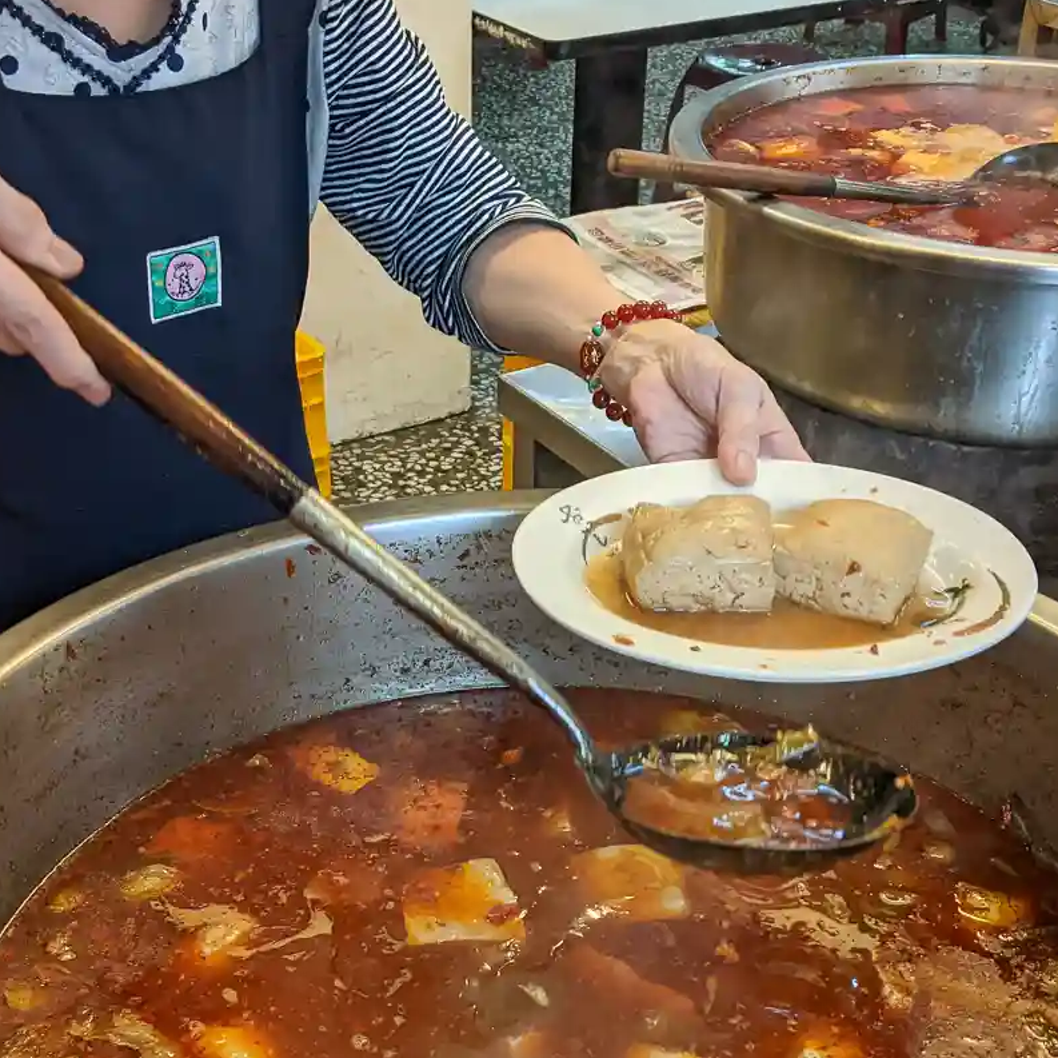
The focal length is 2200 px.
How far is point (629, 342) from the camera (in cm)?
101.9
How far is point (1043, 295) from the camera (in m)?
1.059
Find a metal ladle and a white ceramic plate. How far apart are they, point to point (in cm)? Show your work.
Metal ladle: at (607, 769), depth: about 89.6 cm
White ceramic plate: at (782, 490), depth: about 99.2 cm
Offset across the image: about 15.0 cm
Depth offset = 99.2 - 89.6 = 9.6 cm
Straight-line distance = sqrt(offset across the image^2 + depth offset^2) = sqrt(15.0^2 + 9.6^2) = 17.8 cm
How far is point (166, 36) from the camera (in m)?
0.954
